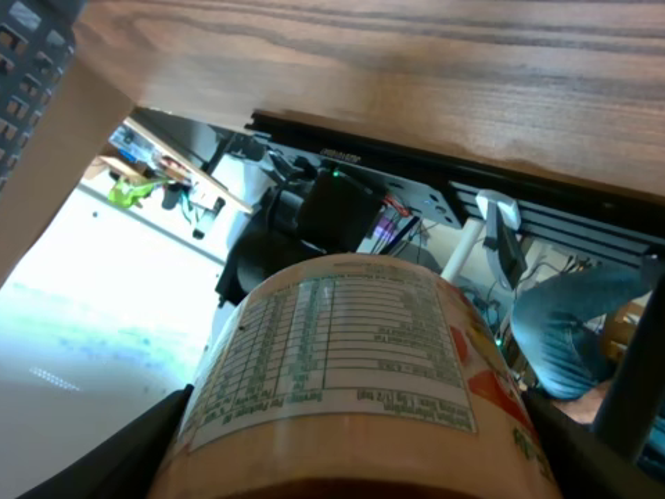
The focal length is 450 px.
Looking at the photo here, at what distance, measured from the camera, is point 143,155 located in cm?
188.7

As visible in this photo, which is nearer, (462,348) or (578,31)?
(462,348)

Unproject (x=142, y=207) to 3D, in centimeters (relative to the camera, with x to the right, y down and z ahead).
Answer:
(-98.1, -21.9, 237.7)

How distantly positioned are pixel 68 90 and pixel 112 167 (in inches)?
56.80

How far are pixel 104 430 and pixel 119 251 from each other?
0.995 meters

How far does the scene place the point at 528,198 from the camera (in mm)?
278

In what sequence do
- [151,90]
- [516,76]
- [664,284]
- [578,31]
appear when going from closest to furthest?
[578,31]
[516,76]
[664,284]
[151,90]

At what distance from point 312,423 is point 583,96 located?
19.6 centimetres

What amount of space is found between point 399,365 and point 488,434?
16mm

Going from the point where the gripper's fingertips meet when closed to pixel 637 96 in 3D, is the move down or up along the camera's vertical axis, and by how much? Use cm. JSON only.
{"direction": "up", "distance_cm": 9.7}

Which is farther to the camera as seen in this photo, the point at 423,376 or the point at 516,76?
the point at 516,76

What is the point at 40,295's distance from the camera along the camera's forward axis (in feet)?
7.337

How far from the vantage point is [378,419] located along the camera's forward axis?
2.42 inches

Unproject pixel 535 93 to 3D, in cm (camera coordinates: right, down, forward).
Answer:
(9.8, -7.5, 20.9)

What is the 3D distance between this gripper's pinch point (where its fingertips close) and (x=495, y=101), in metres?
0.195

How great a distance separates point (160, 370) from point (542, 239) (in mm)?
2688

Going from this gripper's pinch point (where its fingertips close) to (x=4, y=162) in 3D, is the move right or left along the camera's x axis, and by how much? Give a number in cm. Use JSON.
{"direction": "left", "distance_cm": 29.0}

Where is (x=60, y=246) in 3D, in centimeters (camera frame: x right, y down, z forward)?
(-131.4, -1.7, 223.8)

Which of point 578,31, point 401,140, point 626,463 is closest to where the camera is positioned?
point 626,463

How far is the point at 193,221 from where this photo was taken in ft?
7.709

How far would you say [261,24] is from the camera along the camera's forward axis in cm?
29.4

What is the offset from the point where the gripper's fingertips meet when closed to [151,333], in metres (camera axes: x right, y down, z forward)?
(-1.015, 0.437, 2.483)

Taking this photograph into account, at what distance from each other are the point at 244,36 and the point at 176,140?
180.5 cm

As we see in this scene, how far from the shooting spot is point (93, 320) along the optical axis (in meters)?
2.390

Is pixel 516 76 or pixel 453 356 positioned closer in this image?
pixel 453 356

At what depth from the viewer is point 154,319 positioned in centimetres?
257.1

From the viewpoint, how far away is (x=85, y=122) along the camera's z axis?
714 millimetres
